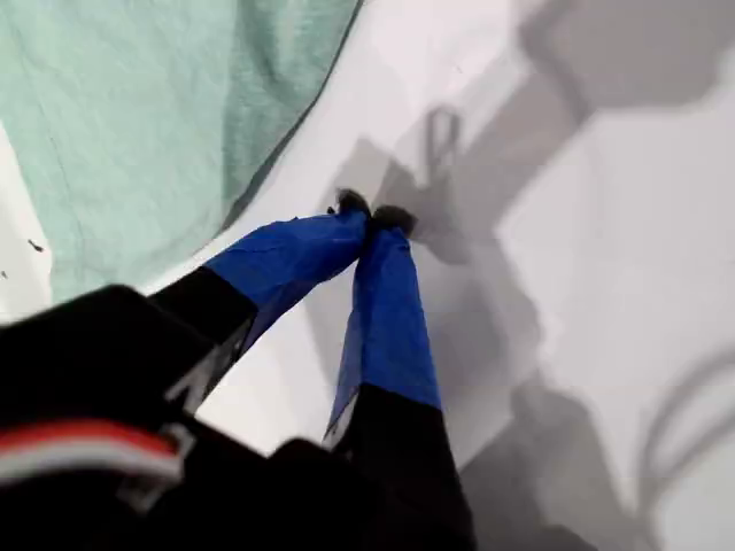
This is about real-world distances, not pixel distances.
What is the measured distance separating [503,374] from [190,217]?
142mm

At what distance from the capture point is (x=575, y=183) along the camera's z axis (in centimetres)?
16.2

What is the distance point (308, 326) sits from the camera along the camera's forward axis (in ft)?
0.74

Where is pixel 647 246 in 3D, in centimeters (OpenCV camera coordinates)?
(7.9, -0.8, 15.8)

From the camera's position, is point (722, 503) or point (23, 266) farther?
point (23, 266)

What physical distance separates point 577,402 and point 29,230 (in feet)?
0.93

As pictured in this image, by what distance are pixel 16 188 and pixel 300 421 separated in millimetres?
201

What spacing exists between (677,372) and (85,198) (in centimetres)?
25.1

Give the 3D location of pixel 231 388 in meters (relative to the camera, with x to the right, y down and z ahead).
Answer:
(-0.060, 0.051, 0.254)

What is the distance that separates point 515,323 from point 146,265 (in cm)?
16.6

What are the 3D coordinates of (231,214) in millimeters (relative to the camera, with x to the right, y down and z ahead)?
(-54, -25, 229)

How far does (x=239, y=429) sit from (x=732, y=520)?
0.19 meters

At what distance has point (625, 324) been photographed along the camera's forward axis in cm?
16.6

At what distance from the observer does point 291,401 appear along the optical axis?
23.7 cm

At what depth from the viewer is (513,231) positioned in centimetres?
17.6

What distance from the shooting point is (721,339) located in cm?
15.3

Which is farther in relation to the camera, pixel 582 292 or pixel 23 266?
pixel 23 266

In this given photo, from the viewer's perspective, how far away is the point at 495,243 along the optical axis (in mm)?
180

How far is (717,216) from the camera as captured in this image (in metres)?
0.15

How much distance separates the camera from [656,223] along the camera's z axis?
15.5cm

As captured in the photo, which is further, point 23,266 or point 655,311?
point 23,266
